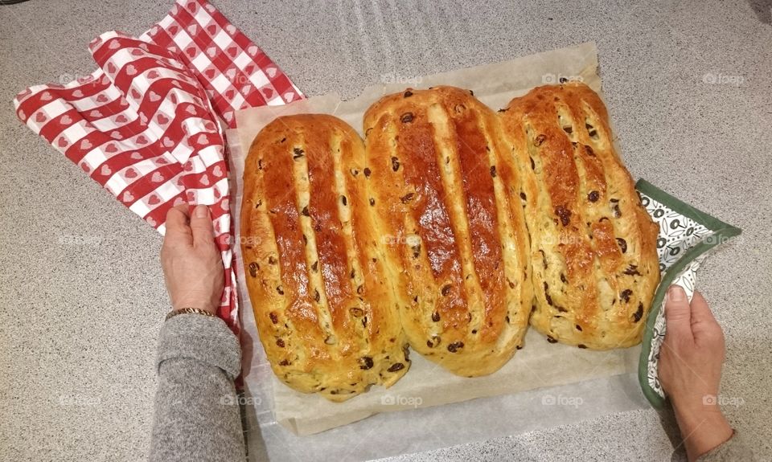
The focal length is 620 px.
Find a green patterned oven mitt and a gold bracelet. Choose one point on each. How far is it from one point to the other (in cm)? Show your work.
Green patterned oven mitt: pixel (674, 268), depth ≈ 62.6 cm
Gold bracelet: pixel (188, 312), depth ≈ 65.0 cm
Offset in the image plane ≈ 50.1 cm
Depth offset = 65.0 − 62.6 = 2.4 cm
Straight-line distance = √(offset in the image plane² + depth offset²) = √(50.1² + 2.4²) = 50.2 cm
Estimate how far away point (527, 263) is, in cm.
63.5
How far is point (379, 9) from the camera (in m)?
0.810
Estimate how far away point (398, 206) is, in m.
0.625
